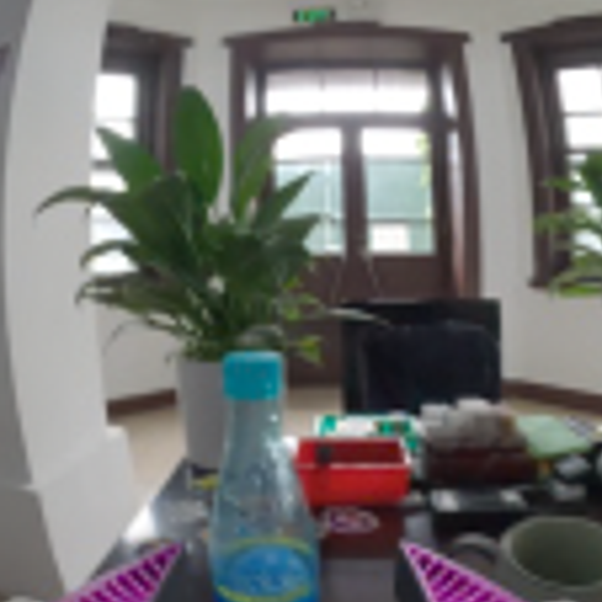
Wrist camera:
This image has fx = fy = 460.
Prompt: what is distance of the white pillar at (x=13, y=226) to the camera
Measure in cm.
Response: The camera is 105.8 centimeters from the white pillar at (x=13, y=226).

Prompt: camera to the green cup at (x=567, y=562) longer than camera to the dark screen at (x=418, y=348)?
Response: no

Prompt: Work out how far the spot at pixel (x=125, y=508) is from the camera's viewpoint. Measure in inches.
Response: The camera is 58.9 inches from the spot at pixel (x=125, y=508).

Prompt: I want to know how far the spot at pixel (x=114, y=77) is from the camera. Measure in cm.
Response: I'd estimate 344.9 centimeters.

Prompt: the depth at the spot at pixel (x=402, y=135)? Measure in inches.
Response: Maybe 147.2 inches.

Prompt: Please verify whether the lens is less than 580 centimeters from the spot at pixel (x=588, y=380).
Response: yes

